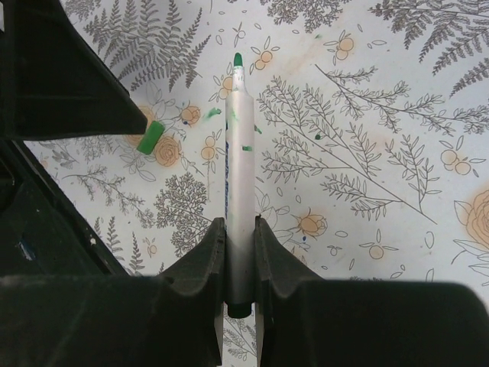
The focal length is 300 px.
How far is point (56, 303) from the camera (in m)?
0.032
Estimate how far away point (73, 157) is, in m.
0.316
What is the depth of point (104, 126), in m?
0.194
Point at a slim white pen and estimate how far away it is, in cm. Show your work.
Pixel: (234, 145)
Endpoints: (227, 185), (254, 185)
Size in pixels = 254 − 227 = 27 px
Physical size ≈ 1.1 cm
Depth = focal length × physical size / size in pixels = 300 × 1.1 / 27 = 12.2 cm
